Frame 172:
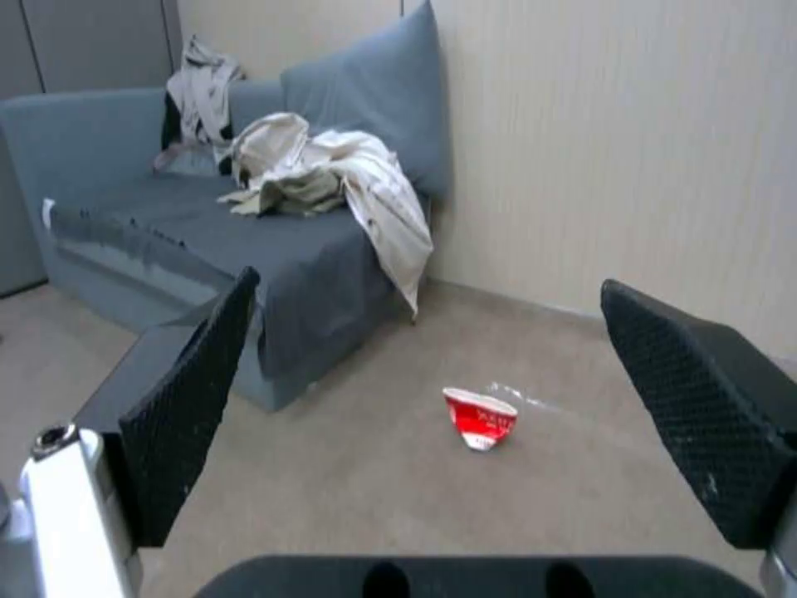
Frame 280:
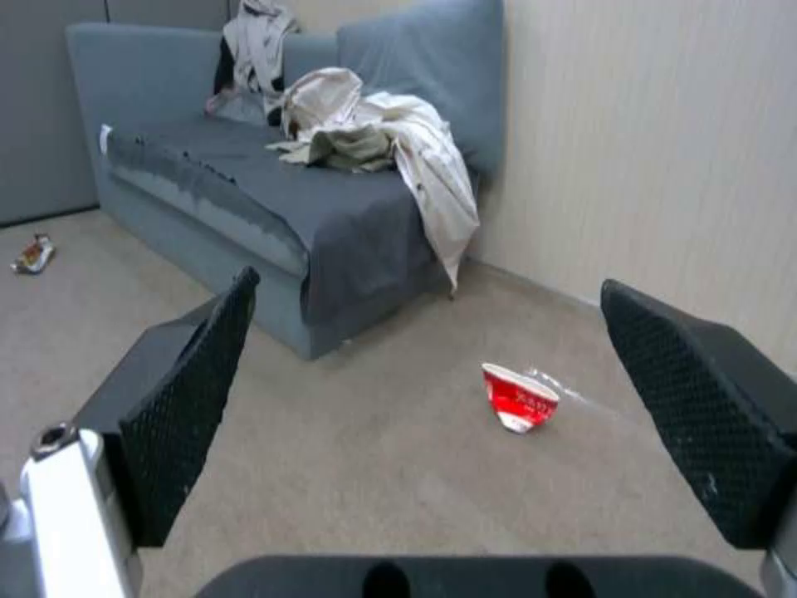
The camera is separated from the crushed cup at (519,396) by 81.6 cm.
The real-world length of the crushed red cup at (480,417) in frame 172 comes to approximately 12.8 cm.
